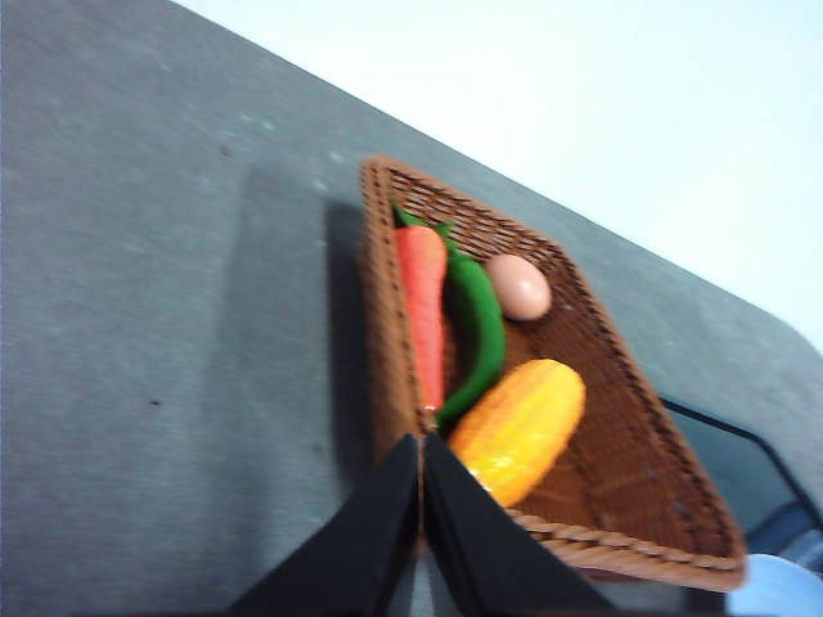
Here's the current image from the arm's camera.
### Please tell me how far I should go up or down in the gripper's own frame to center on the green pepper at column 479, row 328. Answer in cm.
The gripper should go 6.9 cm down.

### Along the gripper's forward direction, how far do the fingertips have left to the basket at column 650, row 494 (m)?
0.163 m from the fingertips.

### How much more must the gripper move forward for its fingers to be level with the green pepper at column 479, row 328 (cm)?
23.5 cm.

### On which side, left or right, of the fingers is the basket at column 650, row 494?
Going by the photo, right.

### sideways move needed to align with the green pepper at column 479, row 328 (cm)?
3.5 cm to the right.

